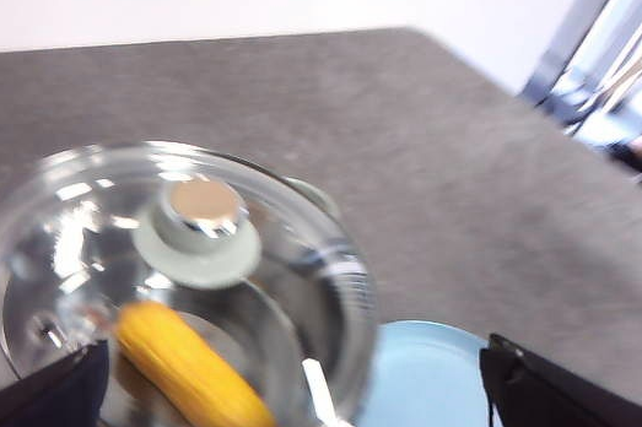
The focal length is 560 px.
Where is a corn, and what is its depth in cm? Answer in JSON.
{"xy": [193, 371], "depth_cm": 35.2}
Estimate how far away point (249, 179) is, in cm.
41.9
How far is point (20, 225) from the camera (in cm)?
33.8
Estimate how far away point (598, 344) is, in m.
0.59
